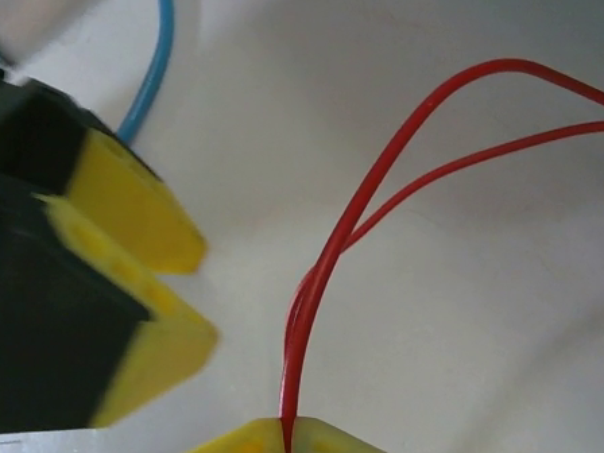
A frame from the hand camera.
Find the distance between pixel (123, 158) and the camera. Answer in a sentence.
The estimated depth of pixel (123, 158) from the camera is 0.194m.
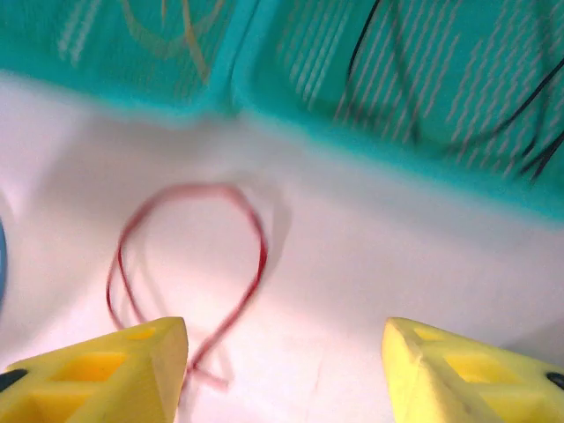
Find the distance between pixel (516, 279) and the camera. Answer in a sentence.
The estimated depth of pixel (516, 279) from the camera is 0.257m.
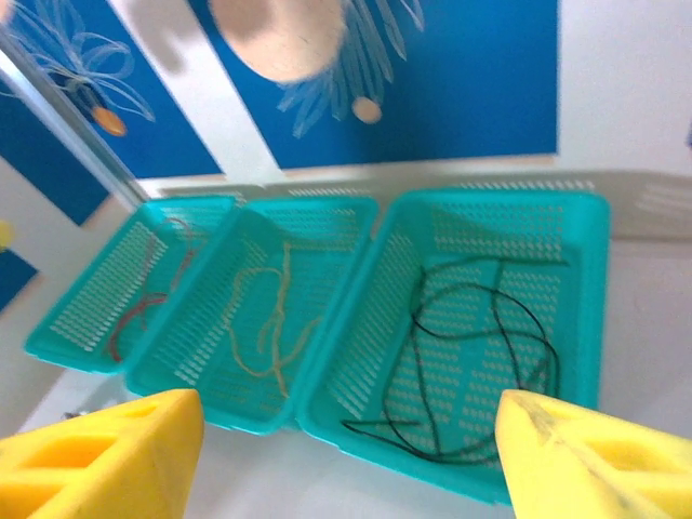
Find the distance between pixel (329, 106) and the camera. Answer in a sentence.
The estimated depth of pixel (329, 106) from the camera is 0.573m.
